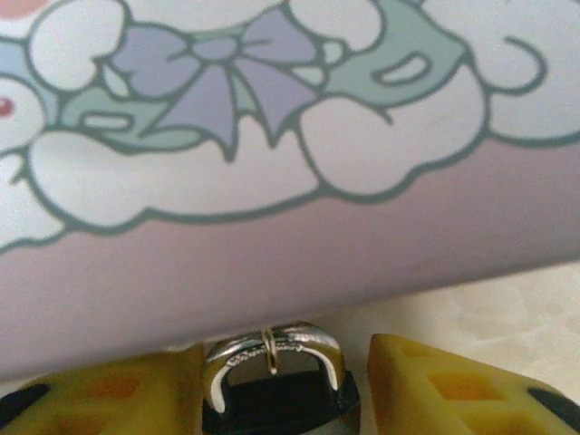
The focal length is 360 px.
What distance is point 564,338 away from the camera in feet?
0.321

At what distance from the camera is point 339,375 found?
0.259 ft

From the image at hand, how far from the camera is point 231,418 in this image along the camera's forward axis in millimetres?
78

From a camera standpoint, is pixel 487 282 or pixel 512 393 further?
pixel 487 282

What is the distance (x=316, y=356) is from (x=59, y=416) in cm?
4.9

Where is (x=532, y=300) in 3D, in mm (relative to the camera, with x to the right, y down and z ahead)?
(71, 23, 101)

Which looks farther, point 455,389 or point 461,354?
point 461,354

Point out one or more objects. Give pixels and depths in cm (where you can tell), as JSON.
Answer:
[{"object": "pale blue cartoon tin", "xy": [271, 155]}, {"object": "padlock", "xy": [279, 385], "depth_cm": 8.0}]

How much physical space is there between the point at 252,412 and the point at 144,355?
0.027 metres

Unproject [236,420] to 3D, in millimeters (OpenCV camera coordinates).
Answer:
(-10, 44, 77)

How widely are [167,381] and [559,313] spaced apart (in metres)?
0.105

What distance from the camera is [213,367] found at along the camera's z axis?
7.6 centimetres

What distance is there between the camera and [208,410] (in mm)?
79

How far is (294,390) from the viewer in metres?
0.080

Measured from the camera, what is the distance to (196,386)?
0.085 metres

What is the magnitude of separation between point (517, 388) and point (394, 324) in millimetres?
37

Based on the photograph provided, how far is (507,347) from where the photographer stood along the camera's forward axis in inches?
3.82

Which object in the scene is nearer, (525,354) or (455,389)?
(455,389)
